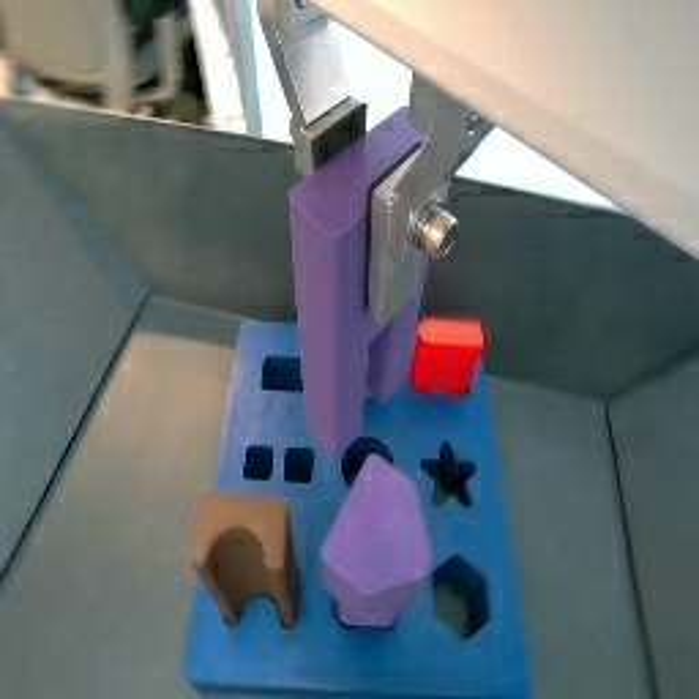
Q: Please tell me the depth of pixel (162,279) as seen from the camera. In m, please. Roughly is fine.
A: 0.48
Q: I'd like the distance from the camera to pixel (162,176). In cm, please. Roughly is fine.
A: 41
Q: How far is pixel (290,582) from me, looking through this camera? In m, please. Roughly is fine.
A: 0.25
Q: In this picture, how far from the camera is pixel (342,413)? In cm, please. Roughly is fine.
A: 17
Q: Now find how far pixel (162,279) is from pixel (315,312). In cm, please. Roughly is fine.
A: 39
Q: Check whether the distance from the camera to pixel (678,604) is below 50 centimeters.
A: yes
